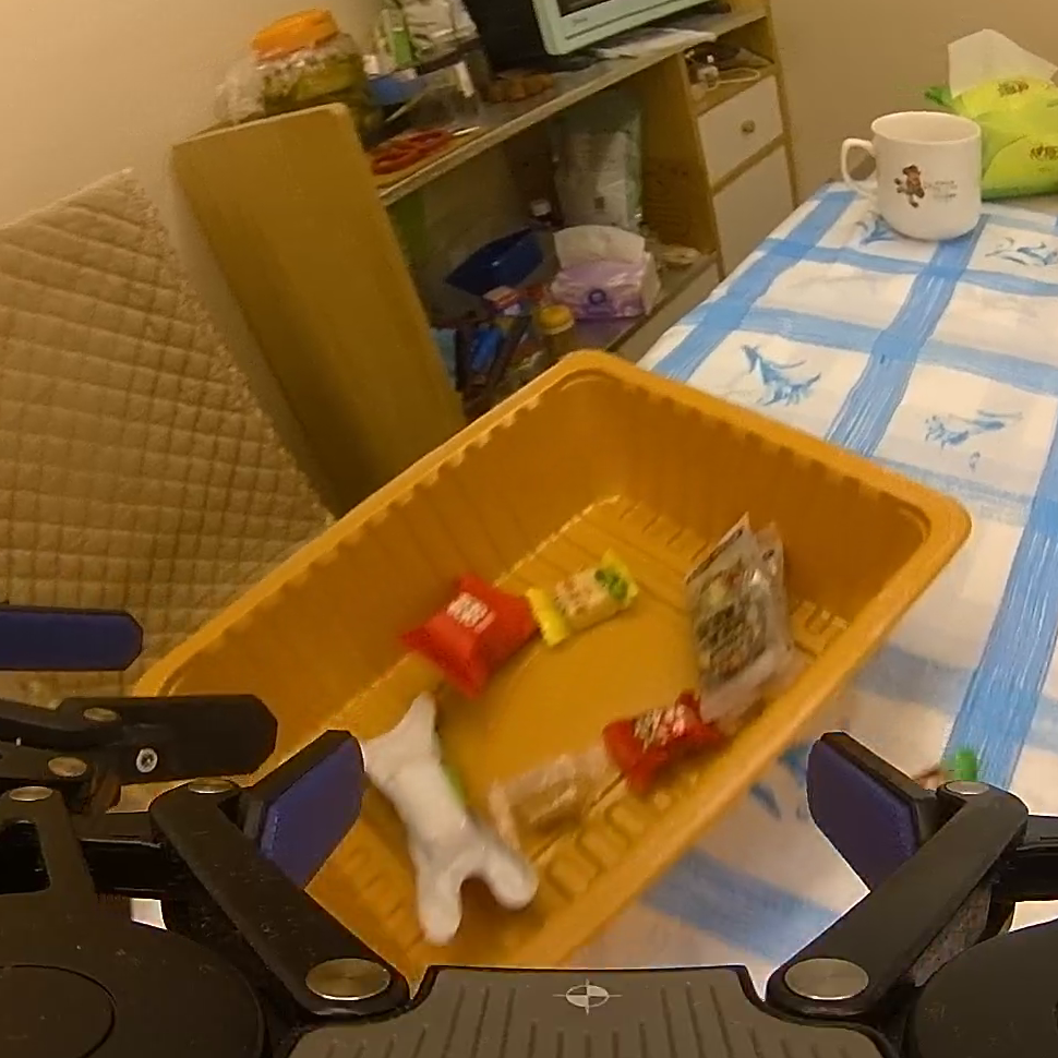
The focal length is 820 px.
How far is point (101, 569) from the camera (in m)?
0.80
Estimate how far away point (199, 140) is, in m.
0.83
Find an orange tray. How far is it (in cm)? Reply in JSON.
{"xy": [602, 456], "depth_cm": 40.5}
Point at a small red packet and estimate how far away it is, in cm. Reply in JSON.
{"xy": [488, 623], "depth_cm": 34.1}
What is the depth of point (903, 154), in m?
0.50
